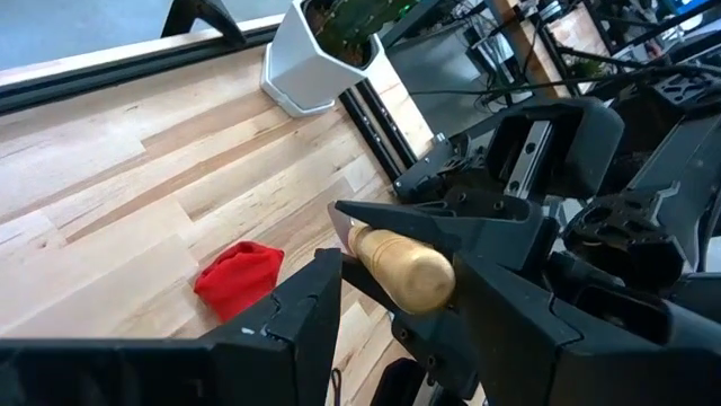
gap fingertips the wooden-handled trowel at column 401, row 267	1.7 centimetres
